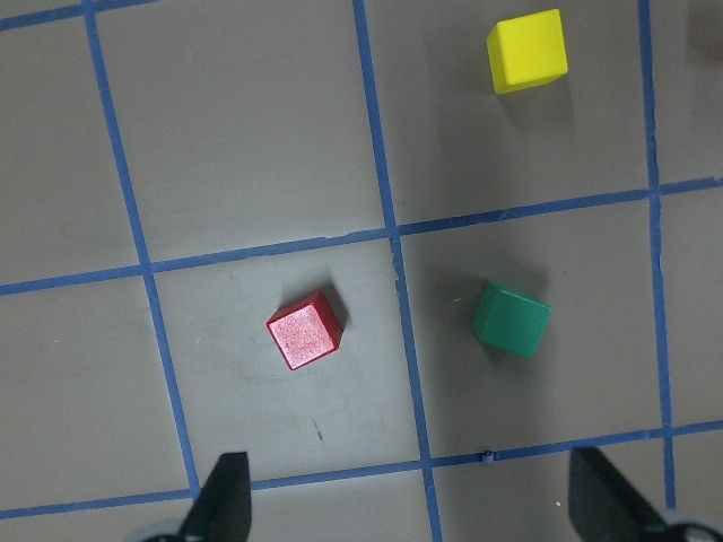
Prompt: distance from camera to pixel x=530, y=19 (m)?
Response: 0.411 m.

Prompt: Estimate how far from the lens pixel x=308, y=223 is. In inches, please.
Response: 19.4 in.

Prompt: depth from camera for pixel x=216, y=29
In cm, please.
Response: 46.5 cm.

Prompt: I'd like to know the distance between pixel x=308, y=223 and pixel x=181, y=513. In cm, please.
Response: 33.7 cm.

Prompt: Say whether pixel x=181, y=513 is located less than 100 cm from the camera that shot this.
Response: Yes.

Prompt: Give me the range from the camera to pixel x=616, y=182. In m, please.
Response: 0.478 m.

